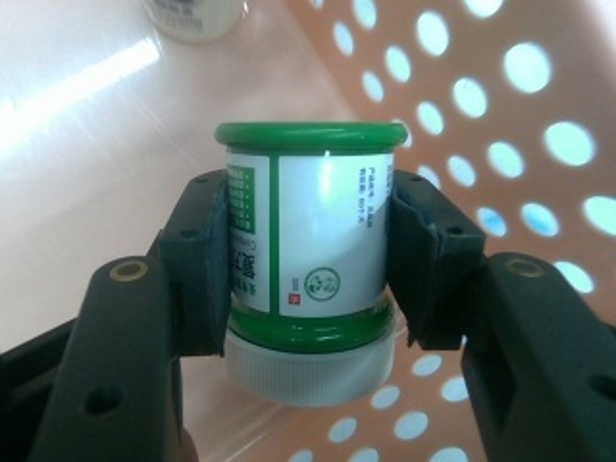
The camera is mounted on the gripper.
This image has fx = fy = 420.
**what depth is the pink basket at pixel (549, 193) at**
86 millimetres

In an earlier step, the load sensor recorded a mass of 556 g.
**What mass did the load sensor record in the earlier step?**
556 g

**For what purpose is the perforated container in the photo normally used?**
It is normally used for holding and carrying items.

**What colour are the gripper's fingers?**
The gripper's fingers are black.

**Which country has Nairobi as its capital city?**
Kenya

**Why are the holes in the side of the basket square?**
They are not square; they are rounded.

**how far away is the green-and-white jar at pixel (305, 239) from the camera in this shot**
85 millimetres

